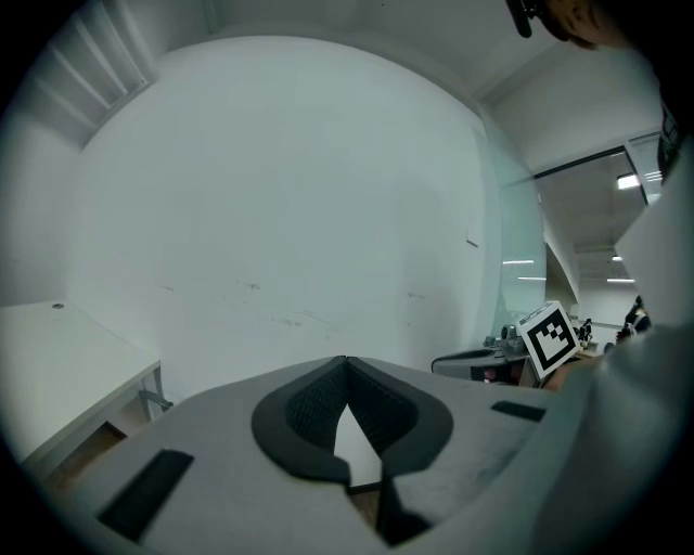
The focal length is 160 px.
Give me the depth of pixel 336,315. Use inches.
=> 18.5 in.
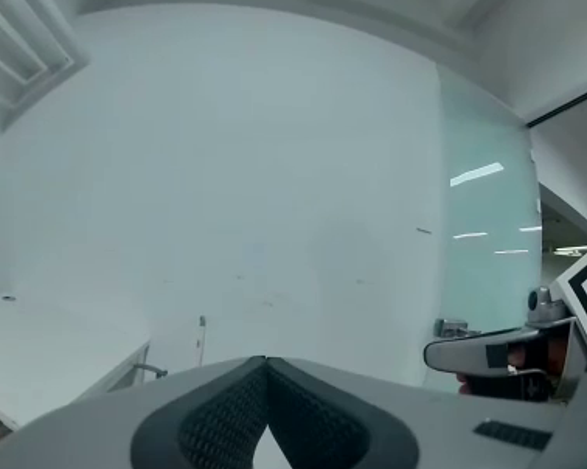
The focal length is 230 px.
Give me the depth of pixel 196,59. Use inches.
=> 37.3 in.
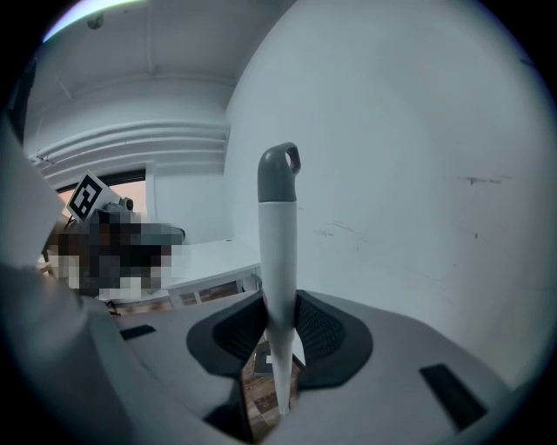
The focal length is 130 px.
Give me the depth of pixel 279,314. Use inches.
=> 3.4 in.
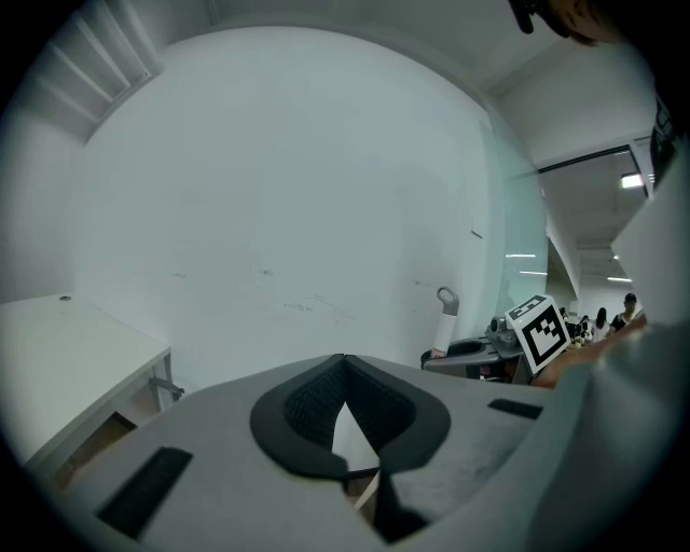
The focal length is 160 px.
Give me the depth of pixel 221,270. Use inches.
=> 15.7 in.
